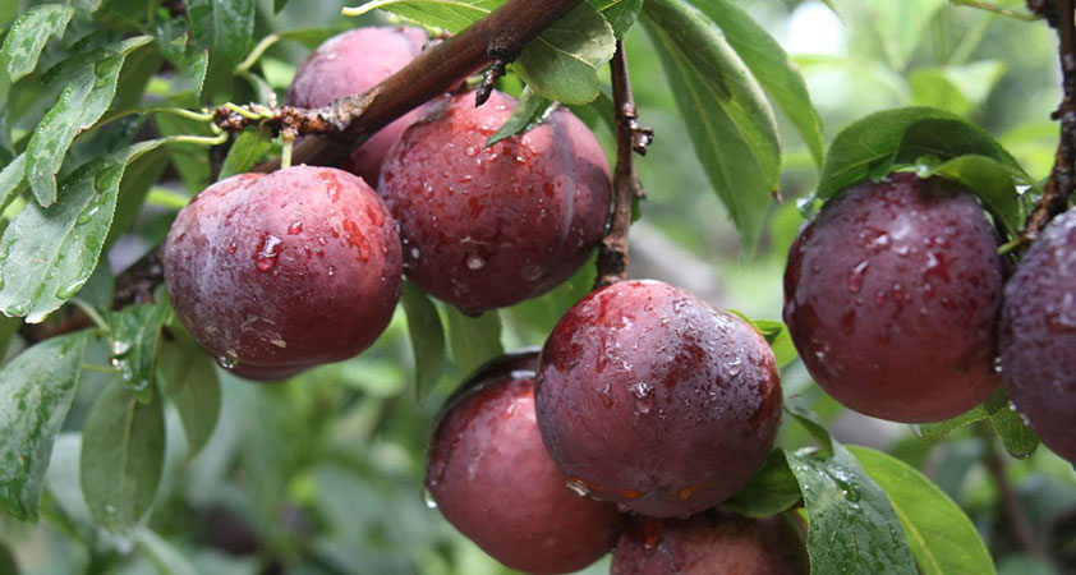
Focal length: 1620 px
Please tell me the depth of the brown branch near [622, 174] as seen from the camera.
around 0.392 m

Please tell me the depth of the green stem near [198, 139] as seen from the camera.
around 0.393 m

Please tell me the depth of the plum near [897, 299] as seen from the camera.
around 0.323 m

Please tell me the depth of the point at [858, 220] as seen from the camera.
around 0.334 m

